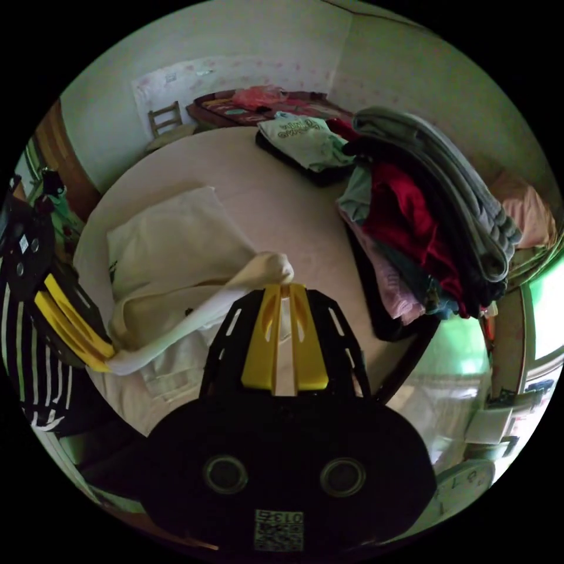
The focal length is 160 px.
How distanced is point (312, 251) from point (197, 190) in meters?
0.286

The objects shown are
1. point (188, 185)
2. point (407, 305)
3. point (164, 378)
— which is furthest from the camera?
point (188, 185)

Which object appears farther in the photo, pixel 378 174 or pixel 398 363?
pixel 398 363

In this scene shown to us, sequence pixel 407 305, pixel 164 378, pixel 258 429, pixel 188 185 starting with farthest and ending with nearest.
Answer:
pixel 188 185, pixel 407 305, pixel 164 378, pixel 258 429

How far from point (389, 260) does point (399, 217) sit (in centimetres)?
11.9

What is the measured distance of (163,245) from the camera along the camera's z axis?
0.243 meters

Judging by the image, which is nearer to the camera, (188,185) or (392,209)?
(392,209)

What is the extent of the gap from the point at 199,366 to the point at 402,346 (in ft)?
1.092

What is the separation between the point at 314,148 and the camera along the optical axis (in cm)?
31.6

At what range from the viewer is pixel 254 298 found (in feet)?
0.335

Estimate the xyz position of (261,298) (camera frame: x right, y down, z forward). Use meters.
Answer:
(-0.013, 0.008, 0.102)

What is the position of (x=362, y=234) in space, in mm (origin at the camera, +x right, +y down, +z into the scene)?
(147, -95, 276)

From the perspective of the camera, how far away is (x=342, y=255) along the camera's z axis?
288mm

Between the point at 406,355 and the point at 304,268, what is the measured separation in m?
0.242

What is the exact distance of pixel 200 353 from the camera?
0.643ft

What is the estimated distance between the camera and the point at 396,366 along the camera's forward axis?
0.222 meters

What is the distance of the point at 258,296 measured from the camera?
10.3 cm

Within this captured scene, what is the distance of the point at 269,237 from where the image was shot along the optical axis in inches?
11.03

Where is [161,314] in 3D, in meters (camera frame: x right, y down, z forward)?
(-0.182, 0.042, 0.205)

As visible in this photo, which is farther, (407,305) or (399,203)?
(407,305)

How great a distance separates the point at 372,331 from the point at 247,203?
1.093ft

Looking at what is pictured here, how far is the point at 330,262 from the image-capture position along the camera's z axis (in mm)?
279

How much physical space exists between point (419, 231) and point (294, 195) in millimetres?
268
